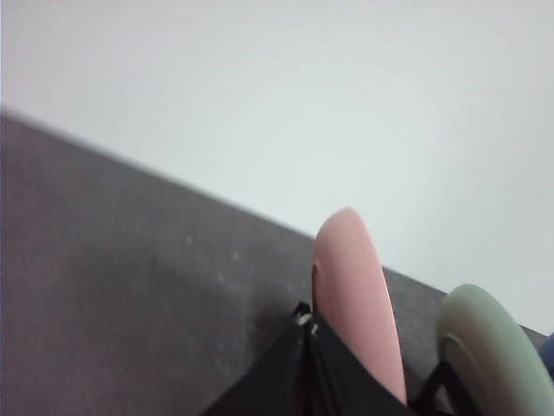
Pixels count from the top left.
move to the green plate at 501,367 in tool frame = 13.6 cm right / 12.8 cm down / 14.3 cm forward
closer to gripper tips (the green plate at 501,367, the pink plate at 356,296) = pink plate
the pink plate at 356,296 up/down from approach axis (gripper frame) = 5.5 cm down
